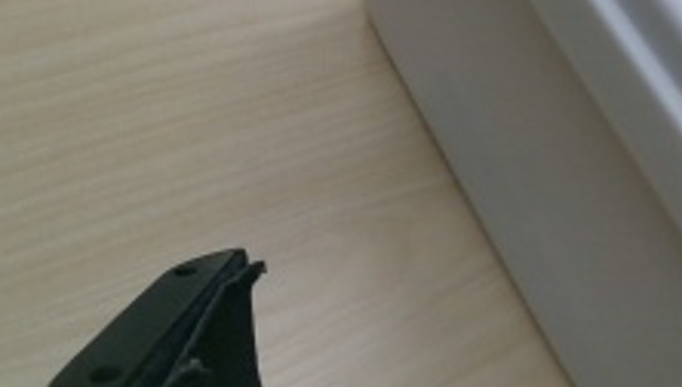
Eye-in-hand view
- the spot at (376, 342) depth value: 238 mm.
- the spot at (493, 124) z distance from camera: 228 mm.
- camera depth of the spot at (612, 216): 183 mm.
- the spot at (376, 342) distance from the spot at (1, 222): 137 mm.
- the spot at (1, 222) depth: 248 mm.
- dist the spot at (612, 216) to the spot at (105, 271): 171 mm.
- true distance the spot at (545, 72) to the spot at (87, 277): 167 mm.
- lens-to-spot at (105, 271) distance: 242 mm.
